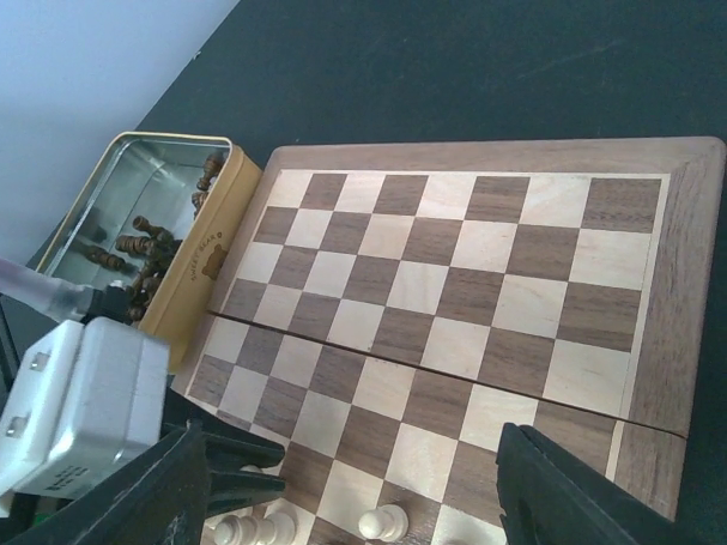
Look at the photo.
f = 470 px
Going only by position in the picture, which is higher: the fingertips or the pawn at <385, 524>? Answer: In the picture, the fingertips appear higher than the pawn at <385, 524>.
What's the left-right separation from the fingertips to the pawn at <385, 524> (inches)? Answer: Close to 0.6in right.
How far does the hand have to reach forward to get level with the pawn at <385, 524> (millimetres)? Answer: 69mm more.
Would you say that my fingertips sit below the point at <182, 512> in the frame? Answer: No.
